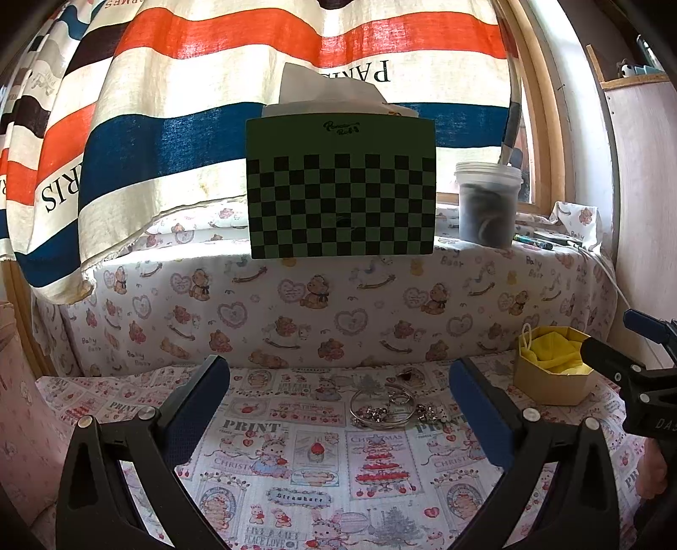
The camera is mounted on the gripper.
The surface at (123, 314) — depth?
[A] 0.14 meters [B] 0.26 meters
B
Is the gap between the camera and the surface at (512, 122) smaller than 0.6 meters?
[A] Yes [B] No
A
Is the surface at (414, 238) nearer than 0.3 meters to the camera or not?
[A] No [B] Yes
B
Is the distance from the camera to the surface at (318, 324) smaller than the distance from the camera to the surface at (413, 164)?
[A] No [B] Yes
A
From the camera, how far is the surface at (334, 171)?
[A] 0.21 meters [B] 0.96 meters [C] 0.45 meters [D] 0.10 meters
A
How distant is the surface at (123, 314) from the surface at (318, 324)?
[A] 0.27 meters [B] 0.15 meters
A
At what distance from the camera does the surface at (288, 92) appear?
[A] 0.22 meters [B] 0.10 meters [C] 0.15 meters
A
